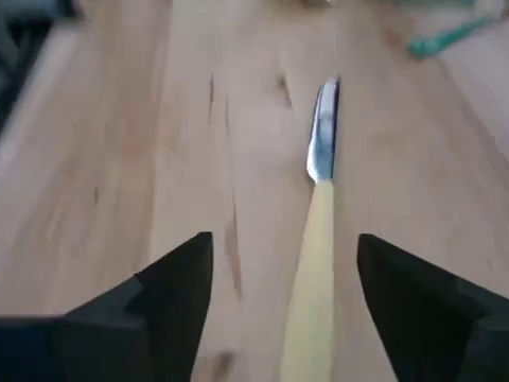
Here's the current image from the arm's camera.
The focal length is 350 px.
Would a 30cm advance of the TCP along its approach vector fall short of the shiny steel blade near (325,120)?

nope

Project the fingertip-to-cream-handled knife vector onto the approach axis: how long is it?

Roughly 1.1cm.

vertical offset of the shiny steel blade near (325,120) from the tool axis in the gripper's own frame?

The shiny steel blade near (325,120) is 1.6cm up.

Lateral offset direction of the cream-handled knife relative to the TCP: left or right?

I'm going with right.

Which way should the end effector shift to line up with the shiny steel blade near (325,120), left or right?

The shiny steel blade near (325,120)? right.

